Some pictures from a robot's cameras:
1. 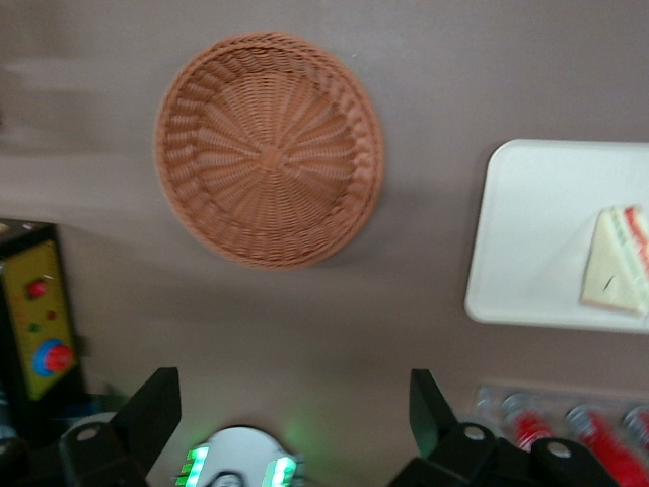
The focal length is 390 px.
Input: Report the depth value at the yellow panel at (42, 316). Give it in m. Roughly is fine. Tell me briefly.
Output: Looks like 0.59 meters.
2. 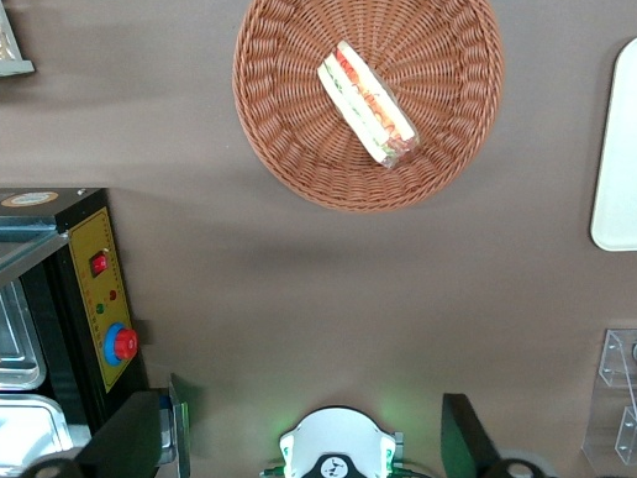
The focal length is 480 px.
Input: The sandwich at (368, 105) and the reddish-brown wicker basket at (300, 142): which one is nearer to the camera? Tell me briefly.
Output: The nearer one is the sandwich.
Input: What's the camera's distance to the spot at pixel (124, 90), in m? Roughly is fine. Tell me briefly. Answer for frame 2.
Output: Around 0.60 meters.
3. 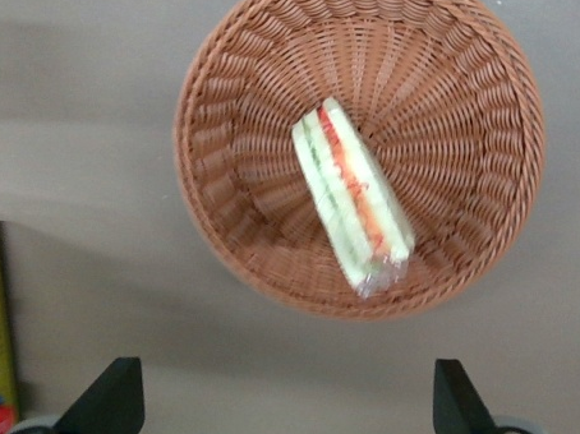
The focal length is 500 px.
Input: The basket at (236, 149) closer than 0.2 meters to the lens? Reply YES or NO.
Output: NO
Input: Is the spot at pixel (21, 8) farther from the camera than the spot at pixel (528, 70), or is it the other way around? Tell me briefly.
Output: The spot at pixel (21, 8) is further away.
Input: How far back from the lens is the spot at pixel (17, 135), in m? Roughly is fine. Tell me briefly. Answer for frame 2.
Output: Depth: 0.63 meters.
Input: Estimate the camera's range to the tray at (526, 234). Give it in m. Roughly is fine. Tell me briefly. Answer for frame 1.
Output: Somewhere near 0.55 meters.
